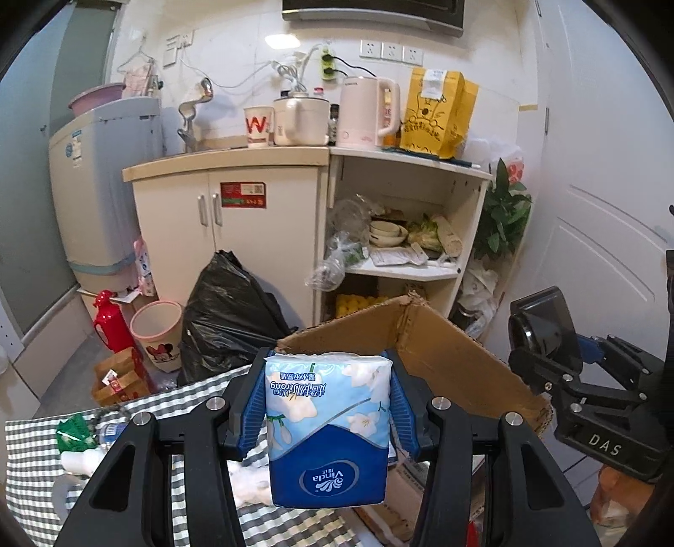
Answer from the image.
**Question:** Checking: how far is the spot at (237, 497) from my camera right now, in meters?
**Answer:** 0.193 m

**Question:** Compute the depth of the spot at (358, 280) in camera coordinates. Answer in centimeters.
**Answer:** 117.7 cm

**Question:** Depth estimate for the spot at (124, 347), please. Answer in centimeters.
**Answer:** 82.0 cm

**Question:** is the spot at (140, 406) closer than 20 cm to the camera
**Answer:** no

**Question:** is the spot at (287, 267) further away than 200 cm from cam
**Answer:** no

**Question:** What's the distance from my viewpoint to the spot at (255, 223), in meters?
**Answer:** 0.729 m

